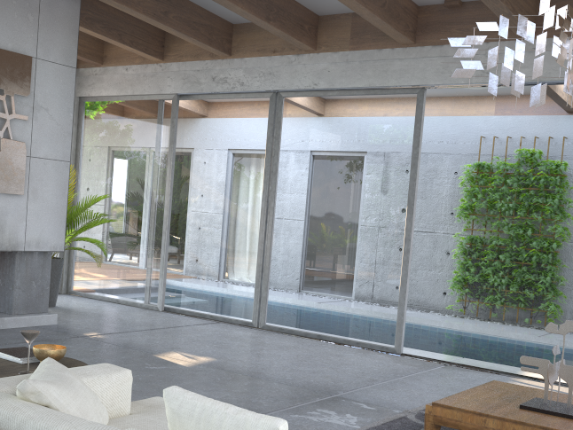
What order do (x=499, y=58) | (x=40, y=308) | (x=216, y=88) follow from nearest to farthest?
(x=499, y=58)
(x=40, y=308)
(x=216, y=88)

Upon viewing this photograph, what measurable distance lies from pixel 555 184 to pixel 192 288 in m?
5.29

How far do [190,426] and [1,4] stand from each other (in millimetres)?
5986

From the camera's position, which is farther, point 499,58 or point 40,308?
point 40,308

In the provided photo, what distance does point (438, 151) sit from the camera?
12409mm

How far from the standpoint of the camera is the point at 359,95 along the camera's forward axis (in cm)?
850

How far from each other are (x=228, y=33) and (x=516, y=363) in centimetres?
494

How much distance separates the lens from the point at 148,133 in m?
10.1

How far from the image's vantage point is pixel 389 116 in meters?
8.29

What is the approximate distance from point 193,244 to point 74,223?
146 cm

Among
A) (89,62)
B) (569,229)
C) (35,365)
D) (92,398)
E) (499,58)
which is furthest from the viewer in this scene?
(569,229)

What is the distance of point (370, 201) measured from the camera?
837cm

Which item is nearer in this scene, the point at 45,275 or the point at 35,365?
the point at 35,365

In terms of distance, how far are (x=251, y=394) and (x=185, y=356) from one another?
1.40m

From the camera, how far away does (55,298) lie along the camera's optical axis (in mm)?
9461

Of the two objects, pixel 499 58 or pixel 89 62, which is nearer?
pixel 499 58

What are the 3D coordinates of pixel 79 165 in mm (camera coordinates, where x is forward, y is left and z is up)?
(10850, 2862, 683)

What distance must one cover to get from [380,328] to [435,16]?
3188 mm

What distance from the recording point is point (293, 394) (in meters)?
5.84

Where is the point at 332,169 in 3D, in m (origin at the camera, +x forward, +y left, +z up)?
(8.65, -0.50, 0.49)

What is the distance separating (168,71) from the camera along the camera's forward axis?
987cm

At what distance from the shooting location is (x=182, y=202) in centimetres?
987

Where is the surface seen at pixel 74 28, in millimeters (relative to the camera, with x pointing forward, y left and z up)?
(8147, 2183, 1908)
